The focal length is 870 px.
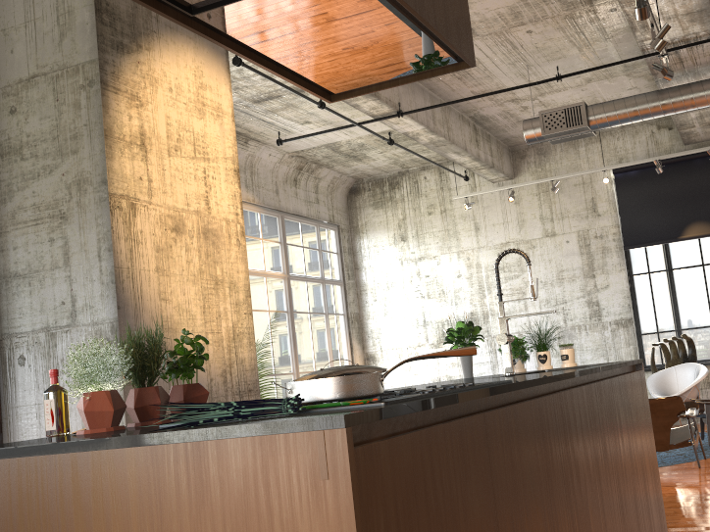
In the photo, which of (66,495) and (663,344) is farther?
(663,344)

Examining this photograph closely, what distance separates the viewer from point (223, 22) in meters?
2.86

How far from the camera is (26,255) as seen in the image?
571 centimetres

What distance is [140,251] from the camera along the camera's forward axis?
222 inches

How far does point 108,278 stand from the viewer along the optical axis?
5.40 meters

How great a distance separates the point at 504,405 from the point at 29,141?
4.10m

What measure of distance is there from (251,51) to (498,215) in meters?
13.1

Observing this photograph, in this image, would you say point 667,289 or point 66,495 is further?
point 667,289

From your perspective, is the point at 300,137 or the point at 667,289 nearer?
the point at 300,137

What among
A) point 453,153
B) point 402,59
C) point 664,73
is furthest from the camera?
point 453,153

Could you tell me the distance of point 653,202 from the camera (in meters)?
14.7

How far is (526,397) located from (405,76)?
1.39m

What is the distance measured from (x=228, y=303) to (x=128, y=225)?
113 centimetres

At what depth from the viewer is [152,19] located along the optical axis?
20.2 ft

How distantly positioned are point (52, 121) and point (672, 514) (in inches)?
213

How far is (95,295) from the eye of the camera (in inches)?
214

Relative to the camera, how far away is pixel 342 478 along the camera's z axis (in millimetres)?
1716

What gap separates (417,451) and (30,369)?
4.23 metres

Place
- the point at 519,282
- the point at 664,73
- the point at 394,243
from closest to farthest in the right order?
the point at 664,73 < the point at 519,282 < the point at 394,243

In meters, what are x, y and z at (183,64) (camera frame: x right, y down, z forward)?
(-1.24, -1.47, 6.40)

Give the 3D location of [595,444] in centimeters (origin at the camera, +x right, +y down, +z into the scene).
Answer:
(109, 80, 386)

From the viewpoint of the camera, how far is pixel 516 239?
15.7 metres

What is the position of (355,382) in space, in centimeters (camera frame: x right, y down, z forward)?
(0, 30, 224)
